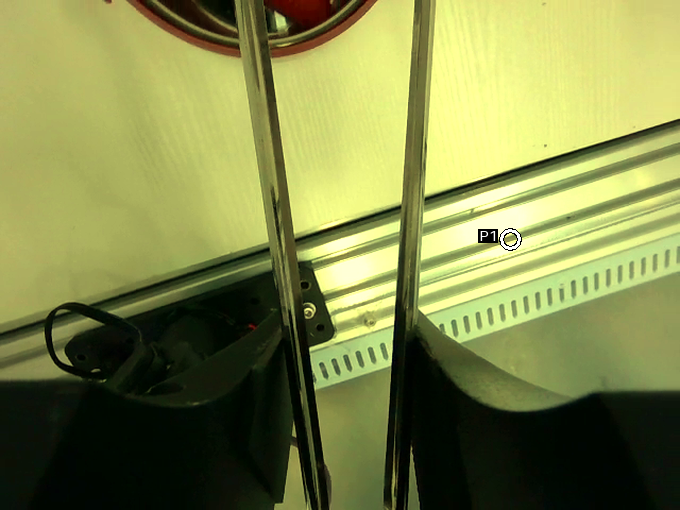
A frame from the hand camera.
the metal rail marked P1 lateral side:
right
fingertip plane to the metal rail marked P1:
5.7 inches
